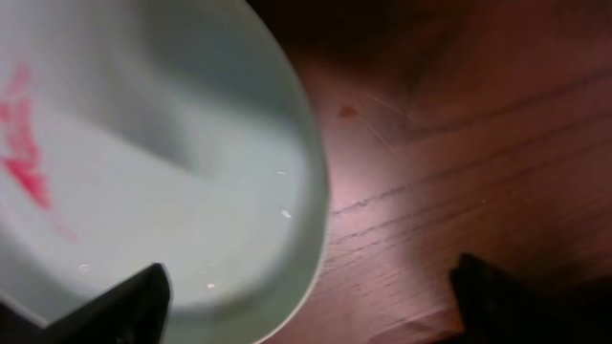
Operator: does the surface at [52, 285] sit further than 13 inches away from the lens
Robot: Nope
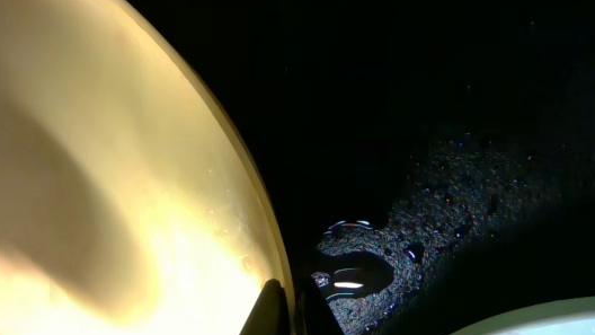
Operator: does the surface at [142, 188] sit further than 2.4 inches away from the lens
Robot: Yep
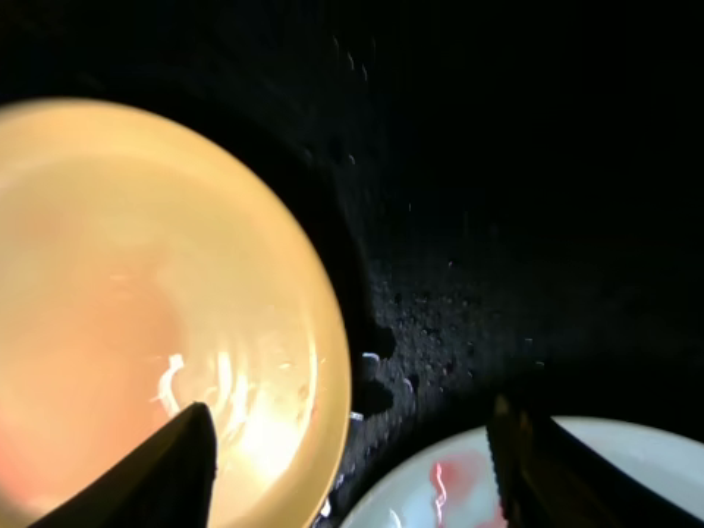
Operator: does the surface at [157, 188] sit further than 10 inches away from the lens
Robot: Nope
